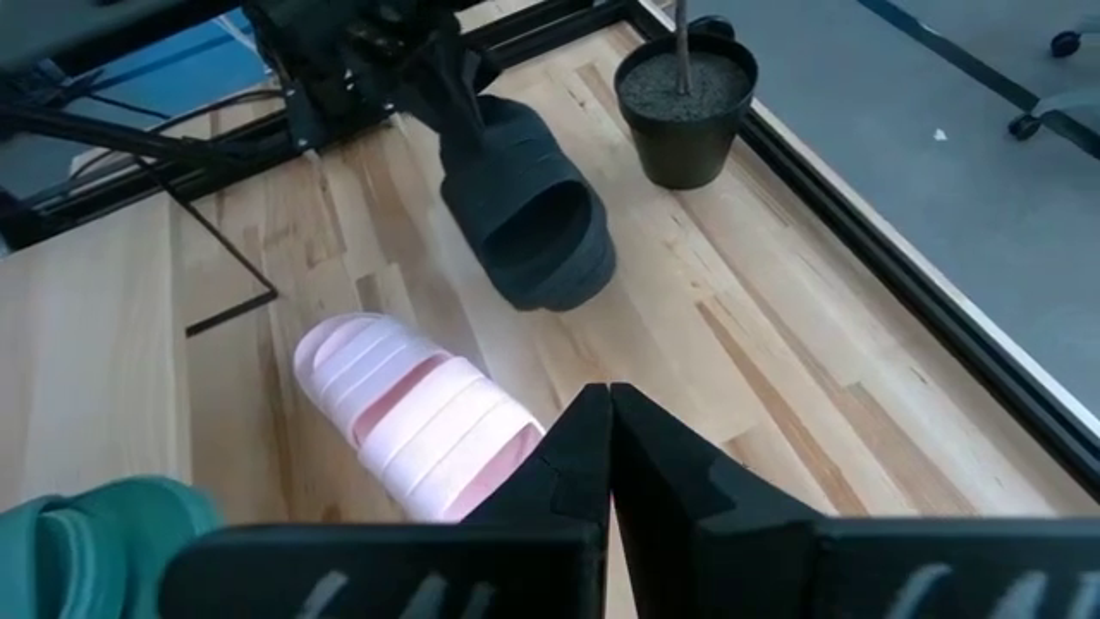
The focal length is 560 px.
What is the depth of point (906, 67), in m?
1.92
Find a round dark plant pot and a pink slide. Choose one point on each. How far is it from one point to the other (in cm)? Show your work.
Round dark plant pot: at (681, 140), depth ~ 48.3 cm
Pink slide: at (440, 435), depth ~ 35.1 cm
Difference in the image plane ~ 28.8 cm
Depth difference = 48.3 - 35.1 = 13.2 cm
Total distance = sqrt(difference in the image plane**2 + depth difference**2) = sqrt(28.8**2 + 13.2**2) = 31.7 cm
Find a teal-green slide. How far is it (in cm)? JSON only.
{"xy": [90, 544], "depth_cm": 23.6}
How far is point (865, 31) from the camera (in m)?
2.06
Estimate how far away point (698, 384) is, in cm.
44.1
